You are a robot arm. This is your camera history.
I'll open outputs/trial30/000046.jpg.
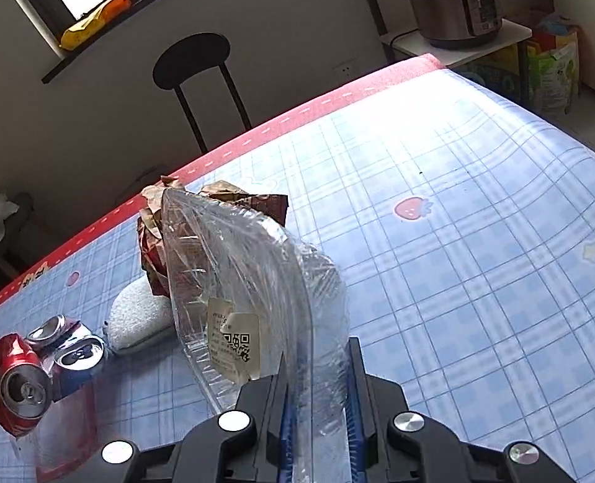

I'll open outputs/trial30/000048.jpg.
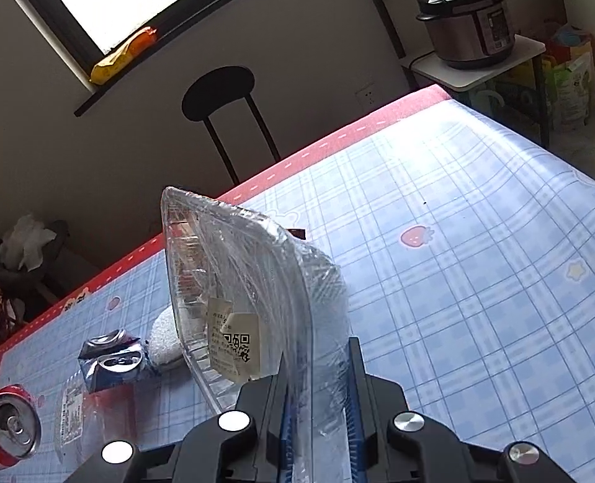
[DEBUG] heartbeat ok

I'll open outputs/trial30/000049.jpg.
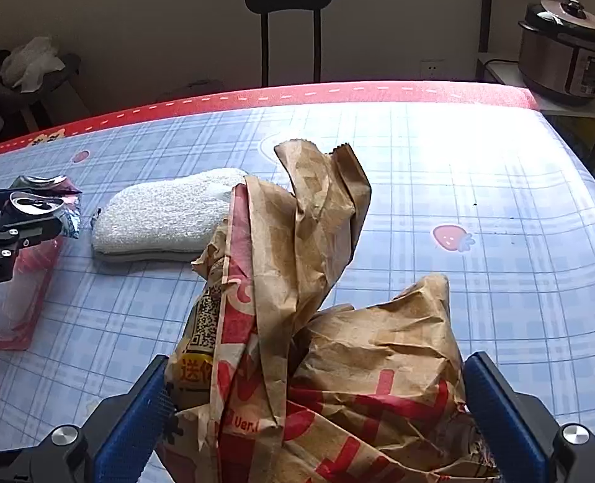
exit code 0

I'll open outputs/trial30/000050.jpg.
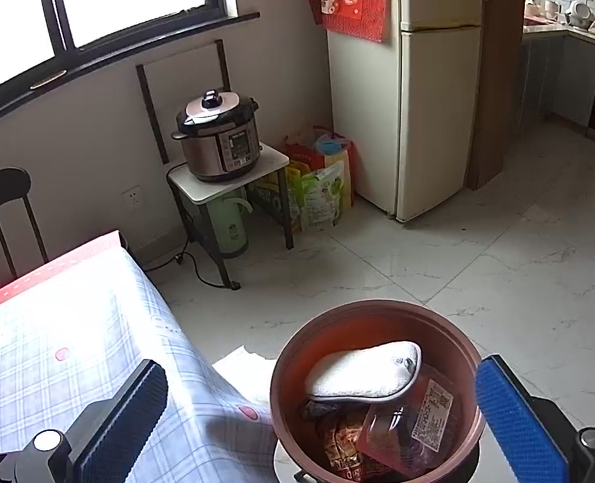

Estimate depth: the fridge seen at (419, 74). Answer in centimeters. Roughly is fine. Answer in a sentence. The camera is 123 cm from the fridge seen at (419, 74).
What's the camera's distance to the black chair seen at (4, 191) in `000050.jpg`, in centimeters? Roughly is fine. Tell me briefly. Maybe 96 cm.
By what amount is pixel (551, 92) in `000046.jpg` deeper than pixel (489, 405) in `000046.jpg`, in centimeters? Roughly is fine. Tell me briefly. Around 93 cm deeper.
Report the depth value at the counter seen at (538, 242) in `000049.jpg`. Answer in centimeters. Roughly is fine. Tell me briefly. About 24 cm.
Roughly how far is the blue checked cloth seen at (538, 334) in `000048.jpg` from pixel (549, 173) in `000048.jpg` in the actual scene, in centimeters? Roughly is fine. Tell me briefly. Close to 14 cm.
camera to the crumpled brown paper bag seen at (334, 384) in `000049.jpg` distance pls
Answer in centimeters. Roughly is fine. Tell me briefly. About 10 cm from the camera.
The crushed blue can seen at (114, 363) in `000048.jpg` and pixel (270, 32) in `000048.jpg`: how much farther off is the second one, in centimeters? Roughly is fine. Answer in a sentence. The gap is 75 cm.
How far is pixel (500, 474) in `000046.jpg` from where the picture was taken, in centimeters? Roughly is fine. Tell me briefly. Approximately 6 cm.
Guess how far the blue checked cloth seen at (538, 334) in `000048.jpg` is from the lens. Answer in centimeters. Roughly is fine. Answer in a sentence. It's 22 cm away.
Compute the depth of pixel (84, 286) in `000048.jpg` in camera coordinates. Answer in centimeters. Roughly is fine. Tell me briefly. Looks like 63 cm.
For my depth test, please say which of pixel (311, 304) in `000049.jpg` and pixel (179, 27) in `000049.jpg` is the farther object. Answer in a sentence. Pixel (179, 27) in `000049.jpg`, it's more distant.
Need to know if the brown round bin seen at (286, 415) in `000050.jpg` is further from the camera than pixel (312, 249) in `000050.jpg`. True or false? False.
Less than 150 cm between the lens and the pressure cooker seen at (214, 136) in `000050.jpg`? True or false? True.
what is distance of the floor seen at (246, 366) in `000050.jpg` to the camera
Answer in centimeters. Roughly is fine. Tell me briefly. Looks like 122 cm.
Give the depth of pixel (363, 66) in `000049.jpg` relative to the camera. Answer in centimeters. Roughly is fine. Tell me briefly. 118 cm or so.
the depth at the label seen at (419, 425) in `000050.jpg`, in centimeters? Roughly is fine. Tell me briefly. Close to 38 cm.
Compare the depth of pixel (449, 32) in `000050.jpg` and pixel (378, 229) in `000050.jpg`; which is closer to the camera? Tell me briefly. pixel (449, 32) in `000050.jpg`
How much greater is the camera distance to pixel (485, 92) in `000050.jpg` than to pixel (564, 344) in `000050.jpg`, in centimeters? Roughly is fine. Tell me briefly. Roughly 39 cm.
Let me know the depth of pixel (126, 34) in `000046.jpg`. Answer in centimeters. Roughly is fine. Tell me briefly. Maybe 95 cm.
